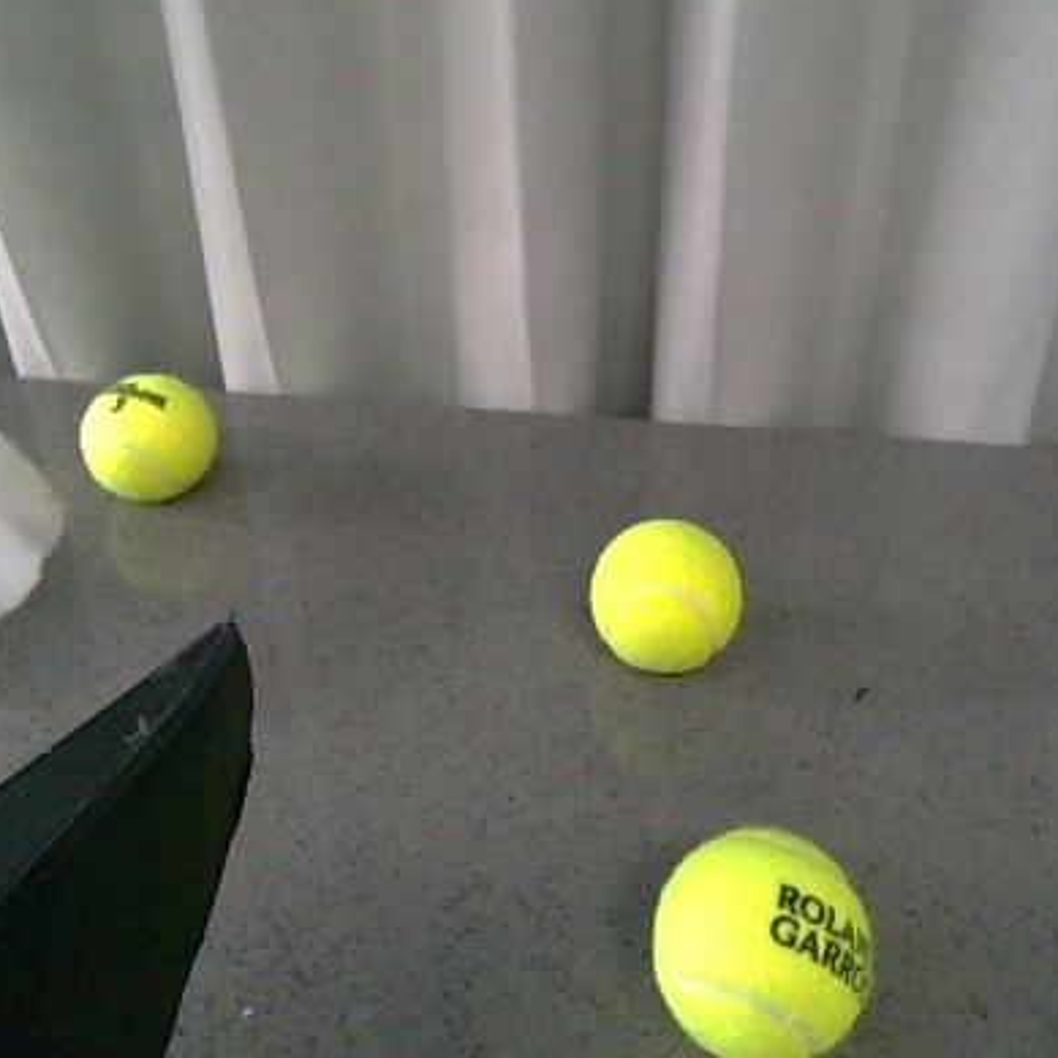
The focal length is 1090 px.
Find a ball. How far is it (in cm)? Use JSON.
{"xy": [762, 920], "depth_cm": 31.8}
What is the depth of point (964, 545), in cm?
58.7
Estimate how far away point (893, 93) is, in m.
0.606
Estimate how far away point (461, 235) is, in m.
0.657
